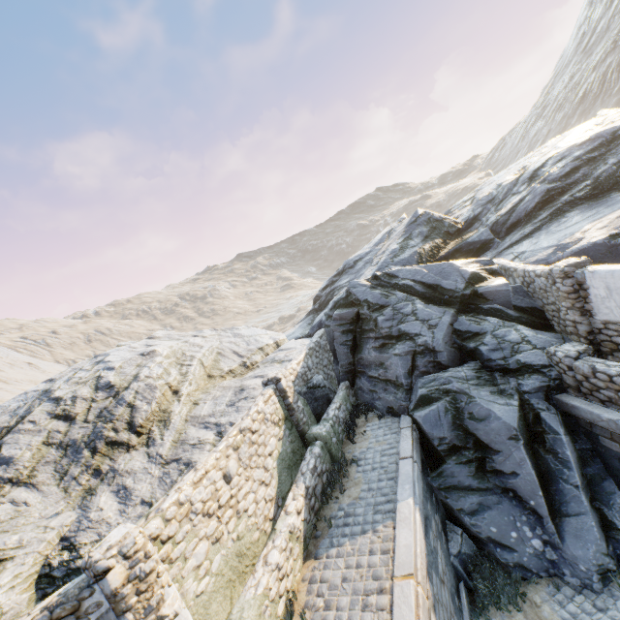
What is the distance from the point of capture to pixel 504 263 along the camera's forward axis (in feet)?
39.6

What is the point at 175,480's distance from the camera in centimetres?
873

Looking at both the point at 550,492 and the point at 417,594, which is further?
the point at 550,492

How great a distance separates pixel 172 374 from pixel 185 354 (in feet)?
7.91

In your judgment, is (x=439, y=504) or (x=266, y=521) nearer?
(x=266, y=521)

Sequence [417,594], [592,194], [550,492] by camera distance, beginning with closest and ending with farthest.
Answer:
[417,594], [550,492], [592,194]

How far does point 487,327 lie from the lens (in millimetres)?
10000

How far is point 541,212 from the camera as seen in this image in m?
15.1

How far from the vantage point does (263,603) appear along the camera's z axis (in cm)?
545

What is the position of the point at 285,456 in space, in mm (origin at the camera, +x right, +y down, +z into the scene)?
(-719, 4272, 9023)

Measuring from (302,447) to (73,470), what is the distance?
749 cm

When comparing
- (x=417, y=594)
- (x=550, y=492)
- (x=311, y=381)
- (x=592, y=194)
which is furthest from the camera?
(x=592, y=194)

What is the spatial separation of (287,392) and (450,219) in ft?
50.8

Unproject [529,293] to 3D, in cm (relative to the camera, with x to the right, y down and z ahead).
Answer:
(747, -58, 1055)

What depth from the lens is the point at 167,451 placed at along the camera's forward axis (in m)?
10.1

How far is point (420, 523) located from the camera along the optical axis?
667 centimetres

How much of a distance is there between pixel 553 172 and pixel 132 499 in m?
22.2

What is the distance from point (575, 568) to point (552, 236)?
11533 mm

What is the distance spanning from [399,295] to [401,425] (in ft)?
15.4

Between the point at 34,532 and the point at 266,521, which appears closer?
the point at 266,521

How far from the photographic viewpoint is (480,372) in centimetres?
935

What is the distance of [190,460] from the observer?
936 centimetres

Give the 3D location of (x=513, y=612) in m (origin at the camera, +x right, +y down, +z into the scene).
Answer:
(4.69, 6.96, 7.12)
